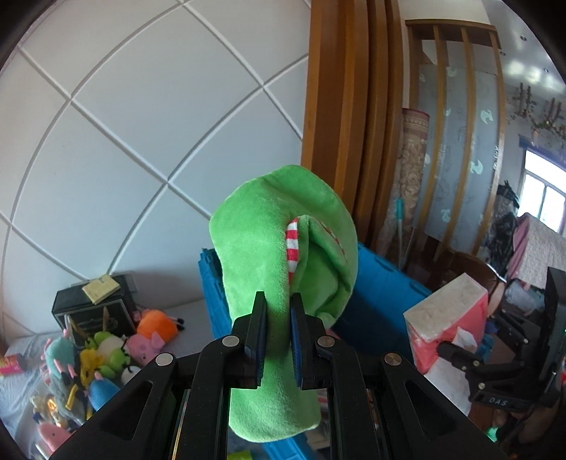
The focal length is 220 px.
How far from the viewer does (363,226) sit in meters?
0.918

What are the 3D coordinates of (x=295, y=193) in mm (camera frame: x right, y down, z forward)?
(14, -40, 177)

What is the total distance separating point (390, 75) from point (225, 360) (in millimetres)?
1068

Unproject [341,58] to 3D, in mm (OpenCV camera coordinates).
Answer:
(217, -638, 536)

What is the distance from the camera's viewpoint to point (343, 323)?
643 millimetres

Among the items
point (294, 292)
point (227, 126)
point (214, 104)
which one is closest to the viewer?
point (294, 292)

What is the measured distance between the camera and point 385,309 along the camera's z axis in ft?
1.621

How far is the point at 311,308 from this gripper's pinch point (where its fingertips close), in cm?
3.2

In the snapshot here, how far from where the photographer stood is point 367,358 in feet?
0.234

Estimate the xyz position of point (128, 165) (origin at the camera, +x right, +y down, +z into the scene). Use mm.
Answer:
(-420, -213, 475)

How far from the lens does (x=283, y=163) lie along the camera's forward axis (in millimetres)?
751

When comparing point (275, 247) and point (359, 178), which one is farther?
point (359, 178)

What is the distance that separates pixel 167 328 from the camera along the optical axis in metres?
0.561

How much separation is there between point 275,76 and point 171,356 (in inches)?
30.95

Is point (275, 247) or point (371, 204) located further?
point (371, 204)

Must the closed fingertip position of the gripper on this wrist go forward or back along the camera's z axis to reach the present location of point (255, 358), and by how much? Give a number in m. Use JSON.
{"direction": "back", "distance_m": 0.058}

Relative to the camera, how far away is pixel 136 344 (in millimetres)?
470

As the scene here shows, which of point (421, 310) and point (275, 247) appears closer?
point (275, 247)

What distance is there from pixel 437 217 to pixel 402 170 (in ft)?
1.558

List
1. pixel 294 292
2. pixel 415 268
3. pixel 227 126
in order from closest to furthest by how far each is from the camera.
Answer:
1. pixel 294 292
2. pixel 227 126
3. pixel 415 268

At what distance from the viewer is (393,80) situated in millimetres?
650

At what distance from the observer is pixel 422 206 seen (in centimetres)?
119.3

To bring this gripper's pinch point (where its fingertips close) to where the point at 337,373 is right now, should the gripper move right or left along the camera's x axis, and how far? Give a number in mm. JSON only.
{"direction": "right", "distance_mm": 19}

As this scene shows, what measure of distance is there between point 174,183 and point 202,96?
0.907 ft

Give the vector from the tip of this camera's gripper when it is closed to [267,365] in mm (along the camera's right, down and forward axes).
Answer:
(-6, 27, -34)

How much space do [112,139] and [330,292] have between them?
63.7 cm

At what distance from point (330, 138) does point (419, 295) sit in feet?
1.836
